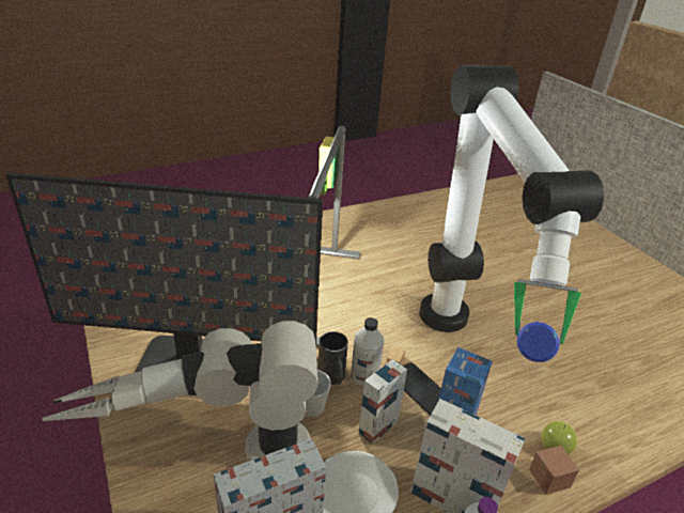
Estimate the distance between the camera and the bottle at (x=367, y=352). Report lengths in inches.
46.5 in
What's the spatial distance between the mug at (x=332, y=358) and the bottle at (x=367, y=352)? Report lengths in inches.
3.0 in
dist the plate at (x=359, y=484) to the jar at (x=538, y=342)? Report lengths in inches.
16.8 in
